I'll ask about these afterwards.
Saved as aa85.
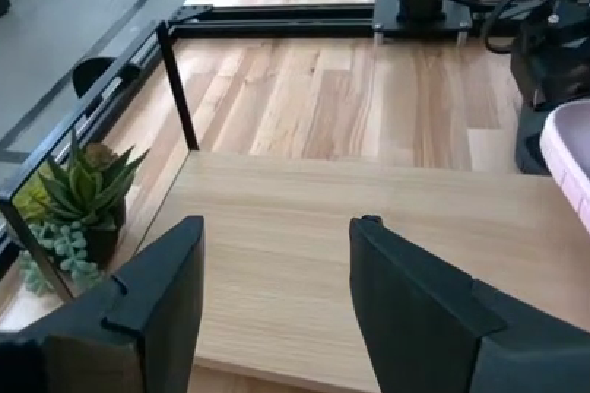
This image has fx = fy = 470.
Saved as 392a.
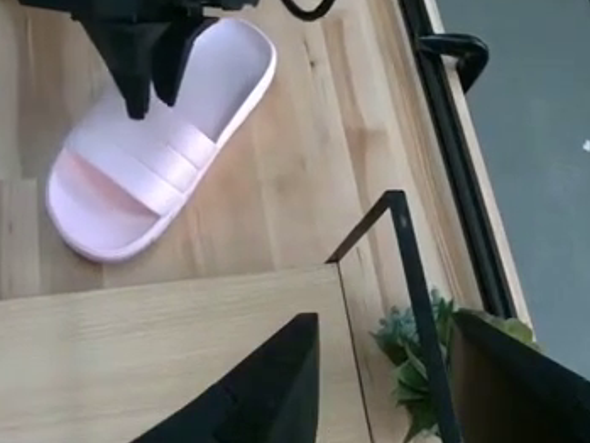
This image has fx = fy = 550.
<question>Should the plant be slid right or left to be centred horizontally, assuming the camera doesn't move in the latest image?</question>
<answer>left</answer>
